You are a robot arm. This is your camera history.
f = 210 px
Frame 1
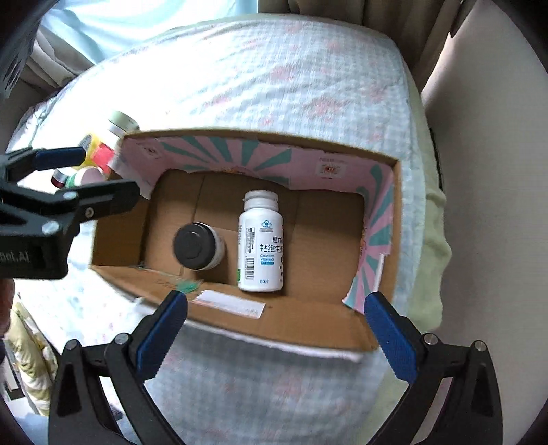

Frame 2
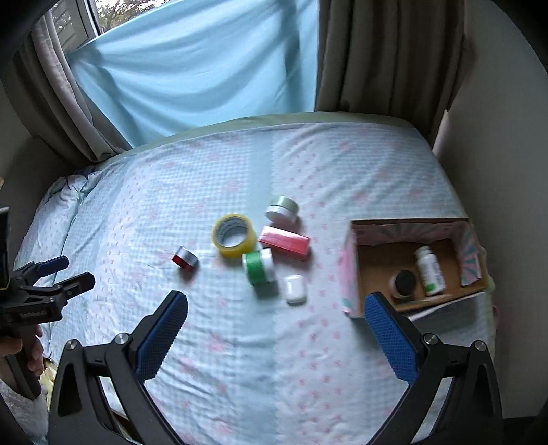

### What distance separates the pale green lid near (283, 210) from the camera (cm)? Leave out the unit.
47.5

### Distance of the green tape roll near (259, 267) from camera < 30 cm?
Nope

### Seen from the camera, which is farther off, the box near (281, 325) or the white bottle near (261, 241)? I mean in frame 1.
white bottle

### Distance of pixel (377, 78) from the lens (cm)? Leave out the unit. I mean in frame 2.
58.4

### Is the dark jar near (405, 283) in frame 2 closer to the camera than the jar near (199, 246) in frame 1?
Nope

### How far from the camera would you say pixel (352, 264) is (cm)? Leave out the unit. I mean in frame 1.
25.1

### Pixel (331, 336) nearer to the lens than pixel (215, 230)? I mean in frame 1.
Yep

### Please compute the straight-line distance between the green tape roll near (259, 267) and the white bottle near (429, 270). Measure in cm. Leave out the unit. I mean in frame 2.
37.7

